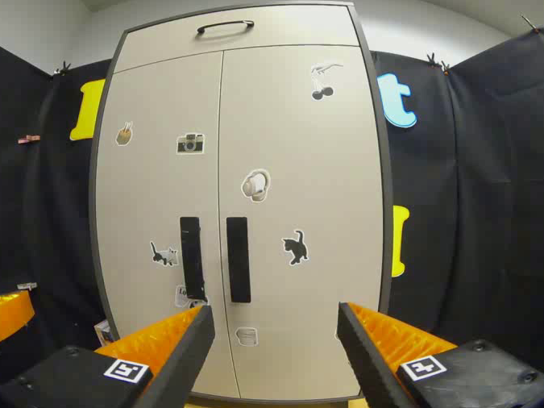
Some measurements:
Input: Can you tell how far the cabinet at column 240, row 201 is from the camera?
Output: From the lens, the cabinet at column 240, row 201 is about 40.4cm away.
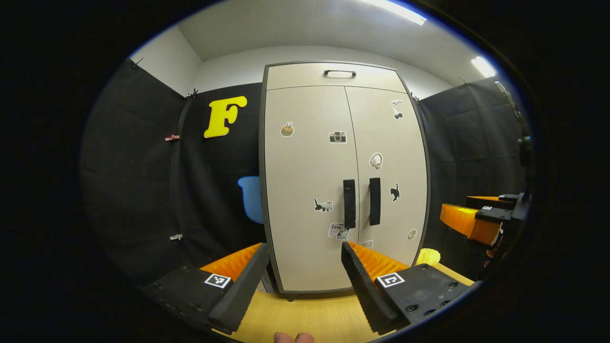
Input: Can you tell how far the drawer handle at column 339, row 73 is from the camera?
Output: From the lens, the drawer handle at column 339, row 73 is about 43.0cm away.
